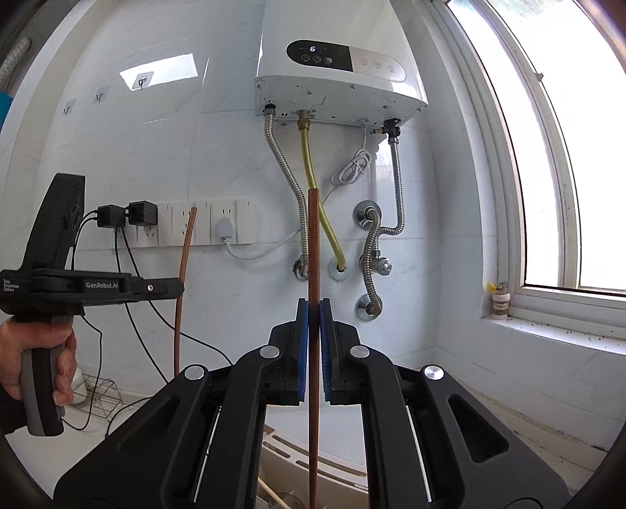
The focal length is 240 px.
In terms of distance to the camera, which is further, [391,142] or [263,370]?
[391,142]

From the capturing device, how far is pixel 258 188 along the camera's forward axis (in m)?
0.47

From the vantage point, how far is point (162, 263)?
16.81 inches

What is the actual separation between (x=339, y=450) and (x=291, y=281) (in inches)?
14.21

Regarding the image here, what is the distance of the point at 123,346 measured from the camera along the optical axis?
15.73 inches

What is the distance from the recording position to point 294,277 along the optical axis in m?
0.48

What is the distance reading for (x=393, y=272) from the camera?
532mm

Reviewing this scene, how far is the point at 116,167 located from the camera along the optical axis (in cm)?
39.7

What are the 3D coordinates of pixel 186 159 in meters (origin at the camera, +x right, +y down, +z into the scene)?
(-0.264, -0.187, 0.435)

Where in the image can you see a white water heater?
(336, 74)

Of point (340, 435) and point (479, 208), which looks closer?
point (340, 435)

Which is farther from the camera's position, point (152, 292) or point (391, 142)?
point (391, 142)

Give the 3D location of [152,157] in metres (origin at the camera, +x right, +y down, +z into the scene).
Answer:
(-0.351, -0.199, 0.417)

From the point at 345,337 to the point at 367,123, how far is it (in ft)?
1.71

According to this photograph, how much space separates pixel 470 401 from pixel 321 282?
0.45 metres

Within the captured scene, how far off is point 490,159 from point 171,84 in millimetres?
796

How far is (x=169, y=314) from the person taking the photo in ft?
1.41

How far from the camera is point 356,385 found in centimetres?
6.4
